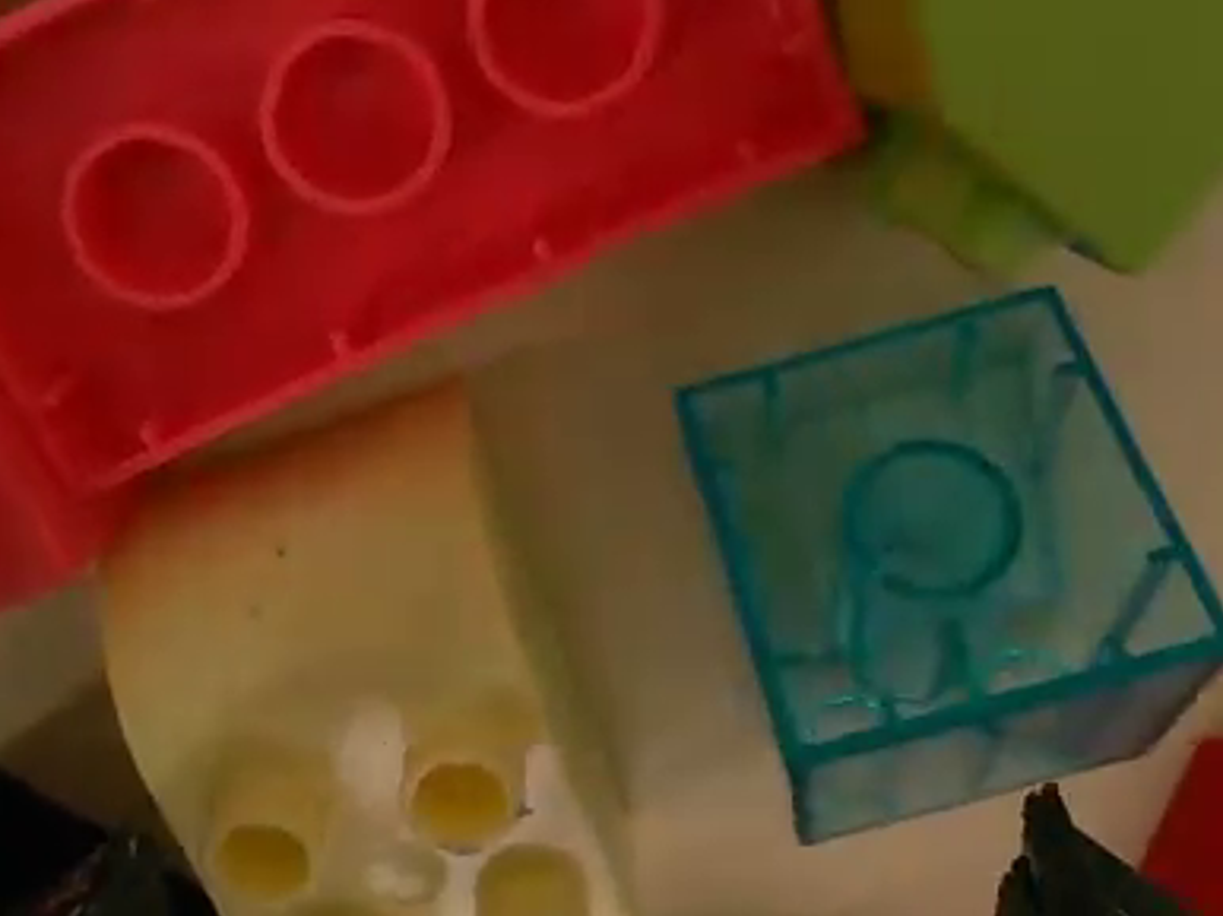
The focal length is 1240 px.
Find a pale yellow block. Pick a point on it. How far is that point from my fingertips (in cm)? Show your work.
Where the fingertips would meet: at (572, 901), depth ≈ 9.5 cm
Pale yellow block: at (365, 695), depth ≈ 9.8 cm
Ahead = object depth - fingertip depth = 9.8 - 9.5 = 0.3 cm
Right of the fingertips ≈ -1.6 cm
Down from the fingertips ≈ -1.5 cm
Straight-line distance = √(ahead² + right² + down²) = √(0.3² + (-1.6)² + (-1.5)²) = 2.2 cm
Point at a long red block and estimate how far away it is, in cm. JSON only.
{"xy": [356, 109], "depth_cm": 8.9}
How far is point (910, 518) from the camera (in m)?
0.10
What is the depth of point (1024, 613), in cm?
9.6
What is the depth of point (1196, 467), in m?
0.11
